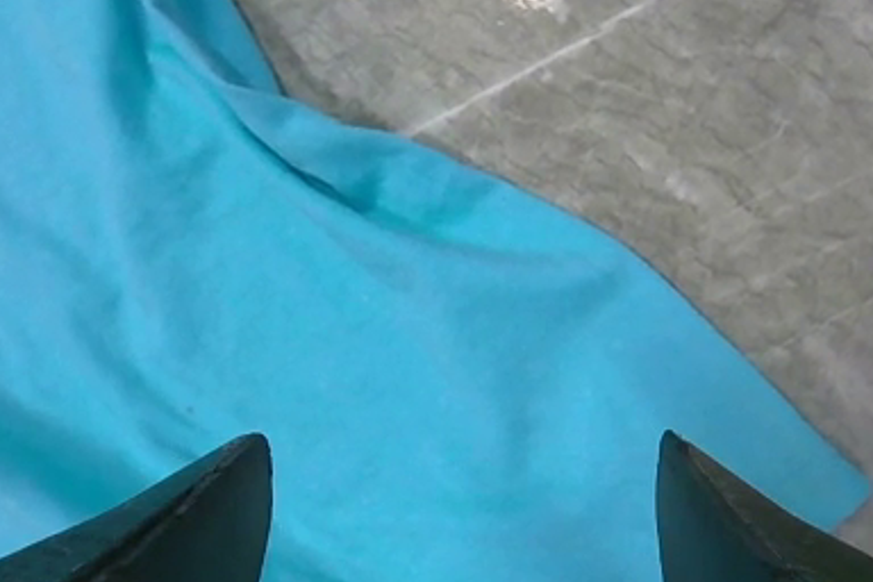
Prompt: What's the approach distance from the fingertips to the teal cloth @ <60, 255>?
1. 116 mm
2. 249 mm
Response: 1.

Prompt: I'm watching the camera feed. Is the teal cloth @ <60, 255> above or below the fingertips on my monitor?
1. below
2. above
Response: 2.

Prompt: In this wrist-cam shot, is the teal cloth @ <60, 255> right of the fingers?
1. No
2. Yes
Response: 1.

